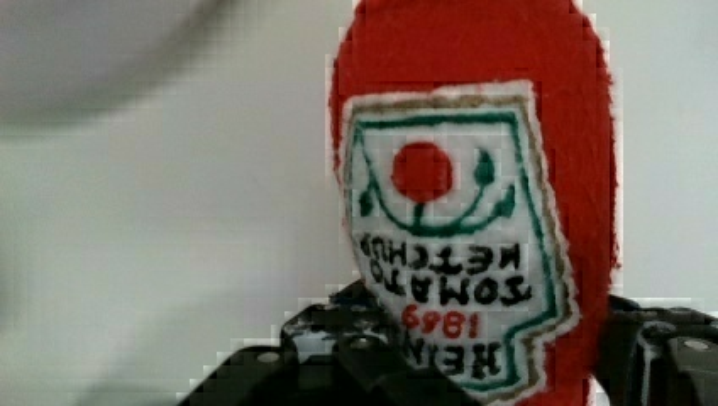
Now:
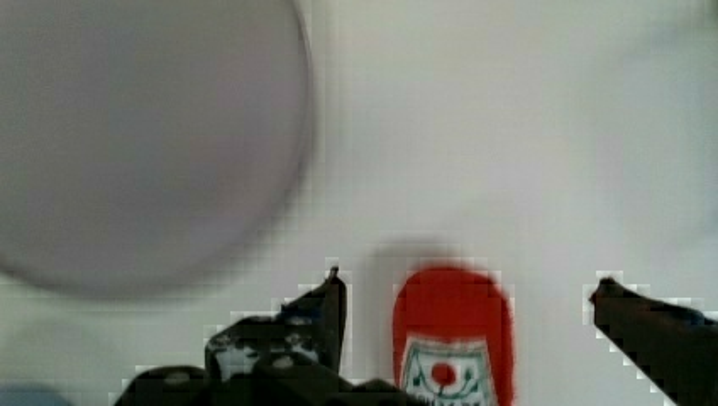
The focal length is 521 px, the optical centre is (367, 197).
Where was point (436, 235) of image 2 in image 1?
out of view
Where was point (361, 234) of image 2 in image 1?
out of view
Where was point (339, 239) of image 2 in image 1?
out of view
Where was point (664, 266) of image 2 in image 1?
out of view
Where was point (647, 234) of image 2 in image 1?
out of view
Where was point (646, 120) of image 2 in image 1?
out of view
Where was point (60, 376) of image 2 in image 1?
out of view
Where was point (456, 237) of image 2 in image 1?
out of view
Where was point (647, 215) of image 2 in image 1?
out of view
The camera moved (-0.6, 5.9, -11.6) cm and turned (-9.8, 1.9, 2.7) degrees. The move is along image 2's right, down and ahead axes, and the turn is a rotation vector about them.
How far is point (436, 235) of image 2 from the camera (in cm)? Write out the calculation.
In image 1: out of view, so can't triangulate
Depth ~ 31.9 cm
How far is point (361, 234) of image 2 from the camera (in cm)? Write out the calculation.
In image 1: out of view, so can't triangulate
Depth ~ 32.3 cm
